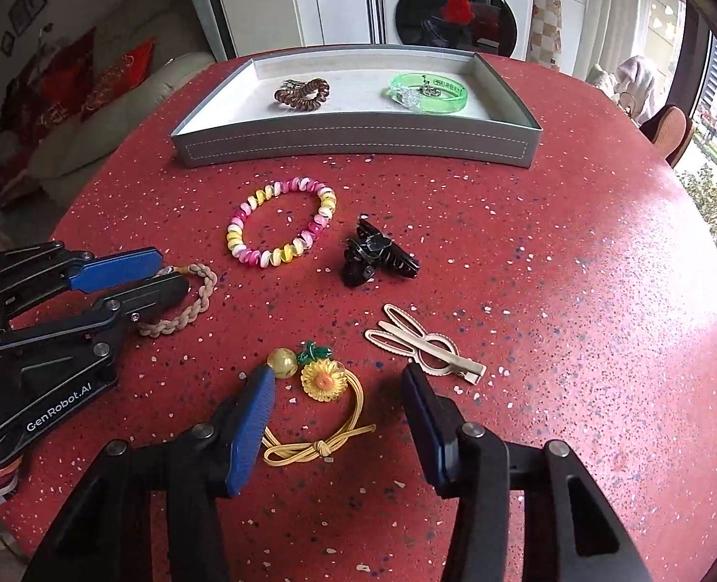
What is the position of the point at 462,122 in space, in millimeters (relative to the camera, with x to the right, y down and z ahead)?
(72, -113, 176)

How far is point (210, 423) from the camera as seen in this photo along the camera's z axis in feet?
0.253

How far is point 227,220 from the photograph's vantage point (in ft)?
0.611

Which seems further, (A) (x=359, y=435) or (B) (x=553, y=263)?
(B) (x=553, y=263)

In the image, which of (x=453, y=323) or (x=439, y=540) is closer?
(x=439, y=540)

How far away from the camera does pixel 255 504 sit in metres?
0.102

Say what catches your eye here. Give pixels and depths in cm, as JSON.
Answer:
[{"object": "beige rabbit-shaped hair clip", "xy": [424, 348], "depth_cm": 13.3}, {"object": "sunflower", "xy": [325, 378], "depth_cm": 12.2}]

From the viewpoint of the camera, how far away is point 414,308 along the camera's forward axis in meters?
0.147

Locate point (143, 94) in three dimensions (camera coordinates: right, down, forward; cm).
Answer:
(-66.8, -63.5, 64.2)

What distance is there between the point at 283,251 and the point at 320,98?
174 mm

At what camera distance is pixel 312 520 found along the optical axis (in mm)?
99

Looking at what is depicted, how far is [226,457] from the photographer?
67 mm

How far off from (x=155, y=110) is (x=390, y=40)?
3.380 feet

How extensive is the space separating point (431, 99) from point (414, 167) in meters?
0.086

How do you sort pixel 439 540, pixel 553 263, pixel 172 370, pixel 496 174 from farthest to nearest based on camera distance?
pixel 496 174, pixel 553 263, pixel 172 370, pixel 439 540

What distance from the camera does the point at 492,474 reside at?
0.060 meters

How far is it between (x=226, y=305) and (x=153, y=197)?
15.1 centimetres

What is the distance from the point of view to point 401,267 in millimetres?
147
